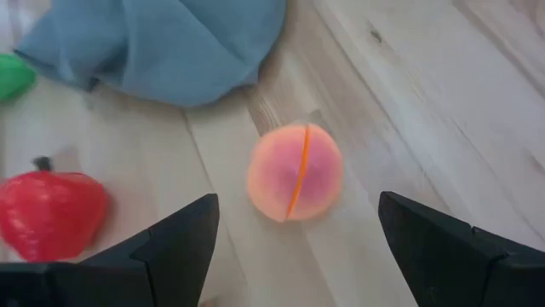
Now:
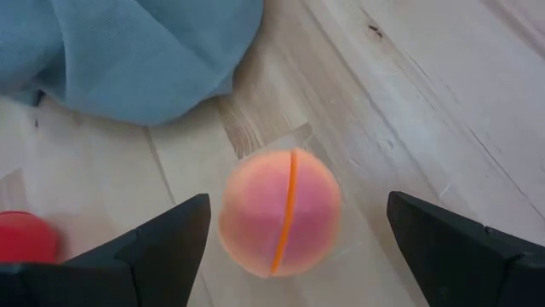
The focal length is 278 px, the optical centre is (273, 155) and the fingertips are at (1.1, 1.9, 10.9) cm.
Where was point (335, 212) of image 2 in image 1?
[338, 173]
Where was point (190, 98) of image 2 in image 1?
[223, 85]
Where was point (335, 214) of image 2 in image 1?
[338, 174]
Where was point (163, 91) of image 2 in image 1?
[202, 79]
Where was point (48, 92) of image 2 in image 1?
[103, 79]
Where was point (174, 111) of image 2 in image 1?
[209, 96]
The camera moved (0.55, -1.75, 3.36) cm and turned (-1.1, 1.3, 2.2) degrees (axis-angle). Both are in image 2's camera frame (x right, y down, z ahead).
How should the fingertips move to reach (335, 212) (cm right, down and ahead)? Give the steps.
Same point in image 1: (338, 173)
Lens distortion: small
With the camera's turn undone = (338, 173) rotated by (1.1, -1.3, -2.2) degrees = (332, 165)
Shift in y = 165 - 212 = -47 px
Pixels from centre = 165 - 155 = 10 px
Depth = (focal length × move down - pixels from centre × move ahead) / shift = (278 × (-1.75) - 10 × 3.36) / (-47) = (-486.5 - 33.6) / (-47) = -520.1 / (-47) = 11.1 cm
Right of the camera = (x - centre x) × depth / focal length = (335 - 273) × 11.1 / 278 = 2.5 cm
Down from the camera = (y - centre y) × depth / focal length = (212 - 155) × 11.1 / 278 = 2.3 cm
Offset = (right, down, depth) - fingertips = (2.5, 2.3, 11.1) - (1.1, 1.9, 10.9) = (1.4, 0.4, 0.2) cm
Between the fingers? yes
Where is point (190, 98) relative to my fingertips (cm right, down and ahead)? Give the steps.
Same point in image 1: (223, 85)
Lens distortion: small
With the camera's turn undone = (223, 85) rotated by (1.1, -1.3, -2.2) degrees = (213, 81)
Shift in x = 213 - 190 = 23 px
Pixels from centre = 213 - 273 = -60 px
Depth = (focal length × move right - pixels from centre × move ahead) / shift = (278 × 0.55 - (-60) × 3.36) / 23 = (152.9 - (-201.6)) / 23 = 354.5 / 23 = 15.4 cm
Right of the camera = (x - centre x) × depth / focal length = (190 - 273) × 15.4 / 278 = -4.6 cm
Down from the camera = (y - centre y) × depth / focal length = (98 - 155) × 15.4 / 278 = -3.2 cm
Offset = (right, down, depth) - fingertips = (-4.6, -3.2, 15.4) - (1.1, 1.9, 10.9) = (-5.7, -5.1, 4.5) cm
Between the fingers? no
